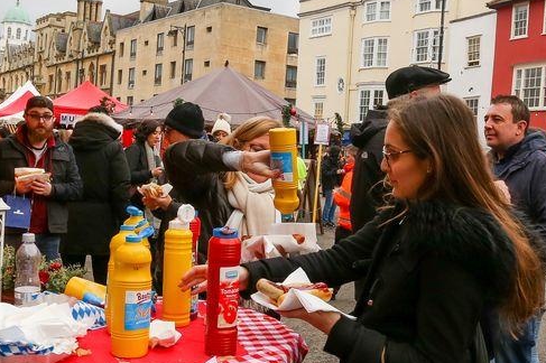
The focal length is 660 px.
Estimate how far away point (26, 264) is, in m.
3.258
